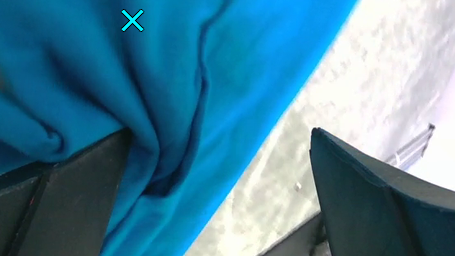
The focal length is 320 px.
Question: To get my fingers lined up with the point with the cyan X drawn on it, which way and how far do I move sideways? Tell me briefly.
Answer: 3.1 centimetres left, roughly.

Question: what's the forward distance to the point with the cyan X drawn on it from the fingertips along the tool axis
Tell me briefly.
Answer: Roughly 1.8 centimetres ahead of the tips.

